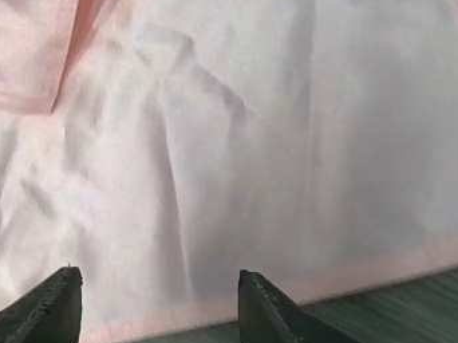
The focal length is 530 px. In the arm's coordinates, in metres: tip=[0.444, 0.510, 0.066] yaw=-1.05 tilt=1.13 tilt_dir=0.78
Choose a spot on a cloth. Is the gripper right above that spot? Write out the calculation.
Cloth: pixel (291, 102)
Going straight down, the gripper lands at: (205, 293)
Offset right in the picture ≈ 0.033 m
Offset up in the picture ≈ 0.062 m
Picture right, in the arm's axes = (cos(yaw), sin(yaw)) = (cos(-1.05), sin(-1.05)) = (0.498, -0.867)
Picture up, in the arm's axes = (-sin(yaw), cos(yaw)) = (0.867, 0.498)
Move = offset right * picture right + offset up * picture up = 0.033 * (0.498, -0.867) + 0.062 * (0.867, 0.498) = (0.070, 0.002) m
Target = tip + move = (0.444, 0.510) + (0.070, 0.002) = (0.514, 0.512) m
Distance to move = sqrt(0.070^2 + 0.002^2) = 0.070 m
Lined up (within 0.02 m)? 0.070 >= 0.02, so no
